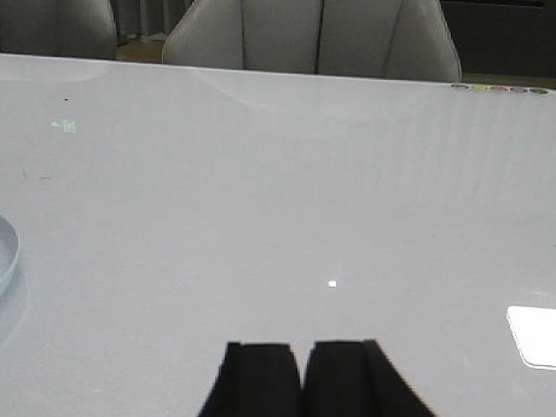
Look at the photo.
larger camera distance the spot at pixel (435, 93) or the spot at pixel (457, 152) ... The spot at pixel (435, 93)
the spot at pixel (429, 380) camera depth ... 348 mm
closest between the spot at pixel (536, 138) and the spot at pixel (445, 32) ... The spot at pixel (536, 138)
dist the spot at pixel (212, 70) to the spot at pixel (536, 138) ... 451 mm
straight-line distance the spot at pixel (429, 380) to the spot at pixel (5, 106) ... 584 mm
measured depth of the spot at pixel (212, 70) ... 874 mm
